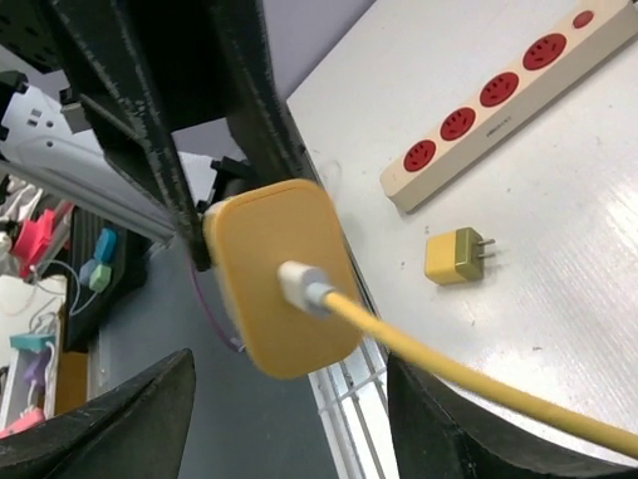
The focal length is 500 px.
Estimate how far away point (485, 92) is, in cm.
45.5
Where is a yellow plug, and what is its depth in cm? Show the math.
Position in the image: (454, 254)
Edge pixels: (426, 256), (485, 256)
Span in the image = 485 - 426 = 59 px
Real span: about 5.0 cm
Depth = focal length * real span / span in the image = 500 * 5.0 / 59 = 42.4 cm
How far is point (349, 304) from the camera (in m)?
0.086
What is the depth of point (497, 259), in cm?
42.5
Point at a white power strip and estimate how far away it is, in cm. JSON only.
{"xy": [599, 25], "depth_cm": 39.5}
